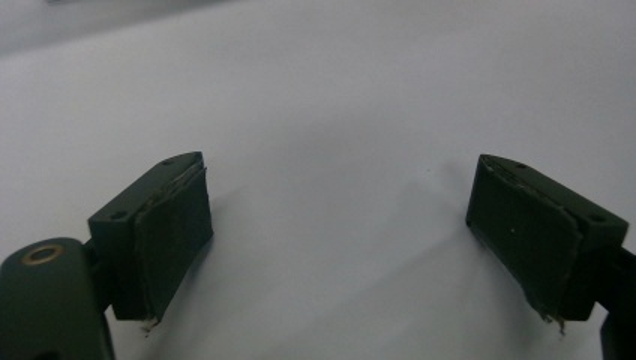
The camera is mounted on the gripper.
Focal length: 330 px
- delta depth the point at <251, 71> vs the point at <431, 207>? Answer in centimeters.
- 3.6 cm
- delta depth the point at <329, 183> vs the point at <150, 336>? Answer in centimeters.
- 2.8 cm
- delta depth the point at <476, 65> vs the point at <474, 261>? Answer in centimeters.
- 5.2 cm
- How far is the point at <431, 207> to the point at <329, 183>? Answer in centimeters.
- 3.5 cm
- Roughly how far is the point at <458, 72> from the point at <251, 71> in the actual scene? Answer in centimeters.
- 9.3 cm
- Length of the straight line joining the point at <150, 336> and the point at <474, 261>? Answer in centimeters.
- 9.3 cm
